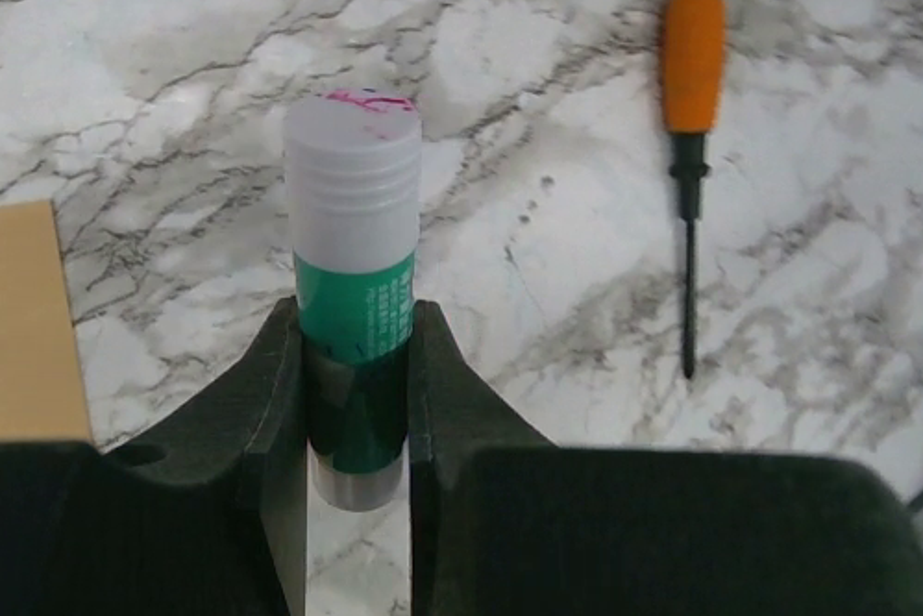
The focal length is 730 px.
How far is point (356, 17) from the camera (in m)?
0.269
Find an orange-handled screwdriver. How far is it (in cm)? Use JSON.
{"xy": [694, 21], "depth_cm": 32.3}
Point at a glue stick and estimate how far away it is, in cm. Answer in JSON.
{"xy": [352, 141], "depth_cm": 9.8}
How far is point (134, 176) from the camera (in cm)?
23.5
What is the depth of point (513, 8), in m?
0.303
